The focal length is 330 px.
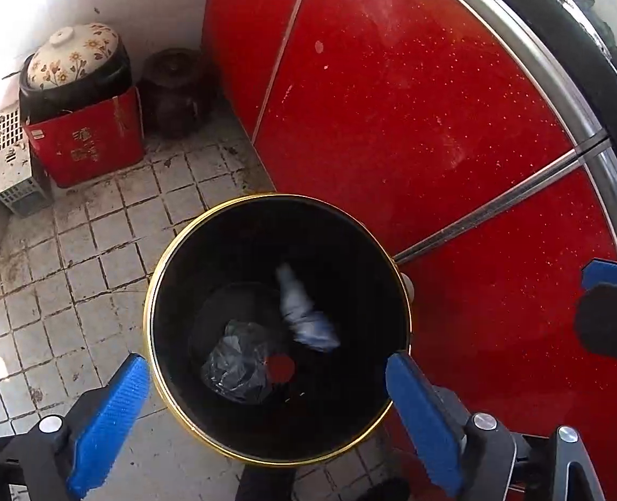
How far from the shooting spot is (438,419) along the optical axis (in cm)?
7.5

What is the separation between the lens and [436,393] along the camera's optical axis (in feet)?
0.275

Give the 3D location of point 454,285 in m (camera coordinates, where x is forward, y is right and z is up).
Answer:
(0.377, 0.181, -0.041)

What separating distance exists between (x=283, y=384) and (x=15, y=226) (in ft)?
2.650

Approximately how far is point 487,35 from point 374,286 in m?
0.283

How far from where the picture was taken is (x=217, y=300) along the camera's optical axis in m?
0.459

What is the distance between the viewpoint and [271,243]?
15.29 inches

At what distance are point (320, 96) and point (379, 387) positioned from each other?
1.345 ft

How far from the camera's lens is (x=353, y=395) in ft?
1.125

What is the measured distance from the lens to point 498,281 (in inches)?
12.36

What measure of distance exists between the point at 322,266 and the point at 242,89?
521 millimetres

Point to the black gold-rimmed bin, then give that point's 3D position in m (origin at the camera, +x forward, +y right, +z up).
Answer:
(367,240), at (0.327, 0.059, 0.011)

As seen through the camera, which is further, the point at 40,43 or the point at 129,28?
the point at 129,28

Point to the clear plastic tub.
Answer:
[239, 367]

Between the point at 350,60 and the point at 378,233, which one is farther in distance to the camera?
the point at 378,233

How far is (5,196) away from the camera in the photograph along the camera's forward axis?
0.525m

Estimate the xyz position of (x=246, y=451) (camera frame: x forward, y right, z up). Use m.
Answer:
(0.226, -0.046, -0.162)

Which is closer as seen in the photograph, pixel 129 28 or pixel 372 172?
pixel 372 172

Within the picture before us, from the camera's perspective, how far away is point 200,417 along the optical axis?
249 millimetres
